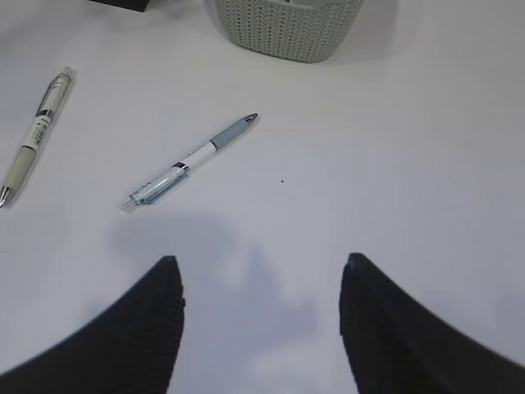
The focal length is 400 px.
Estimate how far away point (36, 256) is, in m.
0.308
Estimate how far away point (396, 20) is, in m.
0.466
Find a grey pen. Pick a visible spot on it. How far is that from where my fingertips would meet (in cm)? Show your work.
Where the fingertips would meet: pixel (259, 265), depth ≈ 12.1 cm
Grey pen: pixel (177, 172), depth ≈ 34.1 cm
Ahead = object depth - fingertip depth = 34.1 - 12.1 = 22.0 cm
Right of the fingertips ≈ -7.2 cm
Down from the fingertips ≈ -3.2 cm
Straight-line distance = sqrt(ahead^2 + right^2 + down^2) = sqrt(22.0^2 + (-7.2)^2 + (-3.2)^2) = 23.4 cm
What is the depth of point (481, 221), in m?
0.350
